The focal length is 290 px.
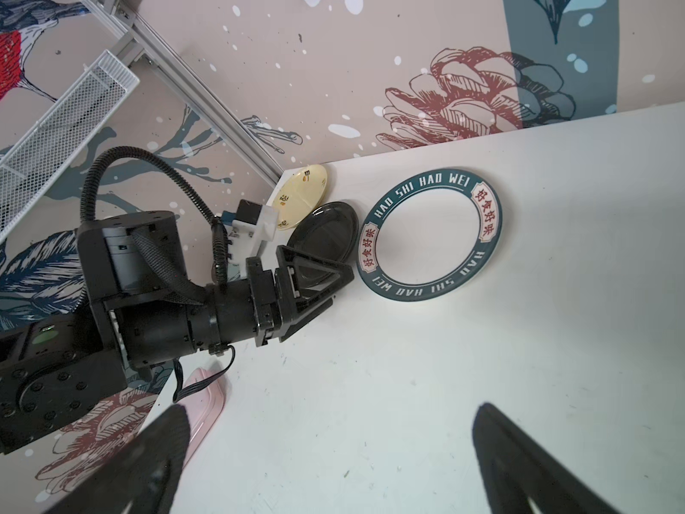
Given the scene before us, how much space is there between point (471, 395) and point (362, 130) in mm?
419

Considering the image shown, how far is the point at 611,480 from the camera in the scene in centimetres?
19.6

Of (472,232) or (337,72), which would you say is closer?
(472,232)

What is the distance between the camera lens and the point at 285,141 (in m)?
0.635

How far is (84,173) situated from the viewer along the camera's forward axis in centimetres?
49.1

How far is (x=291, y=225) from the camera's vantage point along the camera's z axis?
55.5 cm

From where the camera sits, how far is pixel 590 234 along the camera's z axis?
26.9 centimetres

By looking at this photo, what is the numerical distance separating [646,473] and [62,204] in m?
0.760

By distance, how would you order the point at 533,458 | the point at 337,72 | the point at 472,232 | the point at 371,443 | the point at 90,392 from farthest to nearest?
the point at 337,72, the point at 472,232, the point at 371,443, the point at 90,392, the point at 533,458

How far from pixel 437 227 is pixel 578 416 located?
0.694 ft

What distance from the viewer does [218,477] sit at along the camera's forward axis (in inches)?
14.65

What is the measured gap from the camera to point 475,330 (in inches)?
11.27

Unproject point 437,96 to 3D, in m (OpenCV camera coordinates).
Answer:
(0.132, -0.209, 0.402)

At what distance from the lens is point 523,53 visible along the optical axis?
32.0 cm

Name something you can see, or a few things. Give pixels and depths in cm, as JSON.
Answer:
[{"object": "cream-yellow plate", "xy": [304, 196], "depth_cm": 58.0}, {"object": "black plate", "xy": [323, 231], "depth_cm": 47.6}]

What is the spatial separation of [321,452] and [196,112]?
25.35 inches

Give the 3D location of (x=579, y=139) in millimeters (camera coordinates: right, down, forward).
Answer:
(254, -119, 318)

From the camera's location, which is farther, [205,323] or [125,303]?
[205,323]
